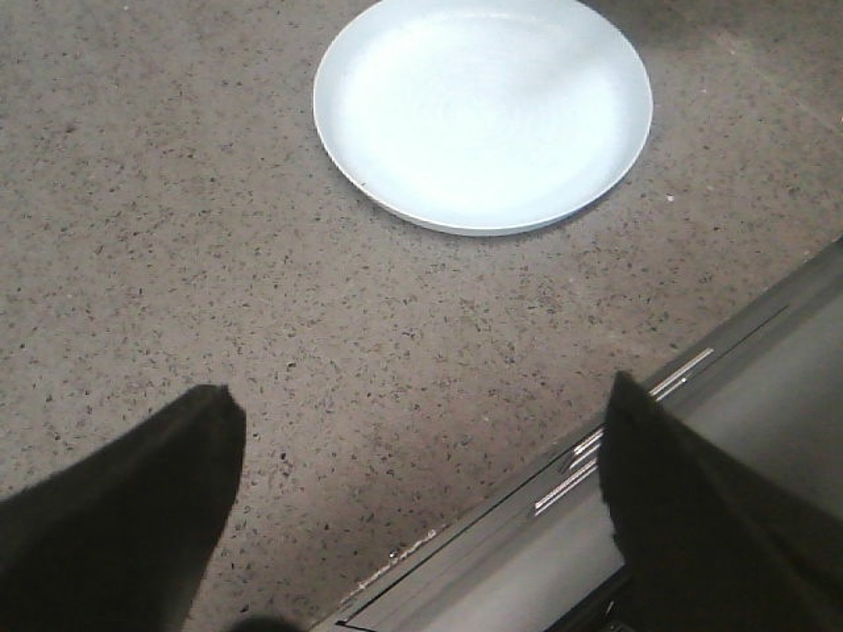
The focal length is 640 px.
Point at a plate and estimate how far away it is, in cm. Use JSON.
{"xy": [481, 117], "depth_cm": 36.5}
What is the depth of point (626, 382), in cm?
10.8
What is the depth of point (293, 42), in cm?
40.3
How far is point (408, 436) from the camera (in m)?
0.283
